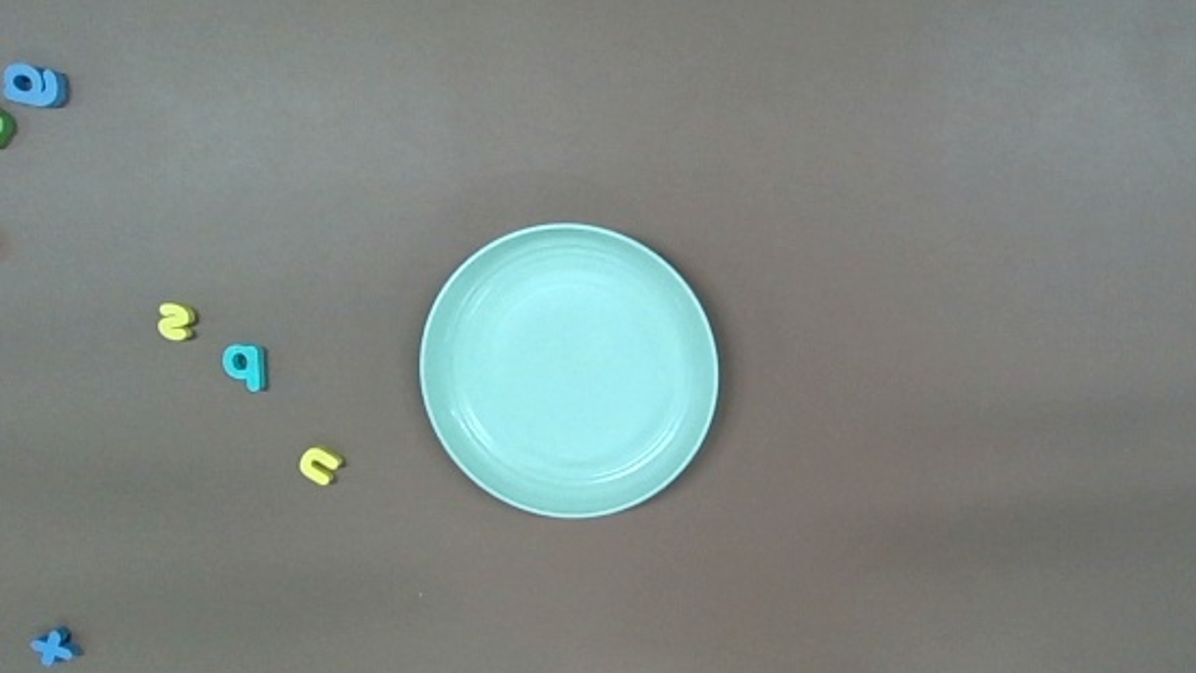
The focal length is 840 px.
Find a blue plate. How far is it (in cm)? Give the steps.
Pixel: (569, 347)
Edge pixels: (420, 370), (716, 370)
Size in the image = 716 − 420 = 296 px
Actual size ≈ 19.8 cm
Distance = focal length × actual size ÷ size in the image = 840 × 19.8 ÷ 296 = 56.2 cm
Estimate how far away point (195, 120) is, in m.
0.54
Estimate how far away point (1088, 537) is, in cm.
60.8
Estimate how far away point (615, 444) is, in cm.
58.7
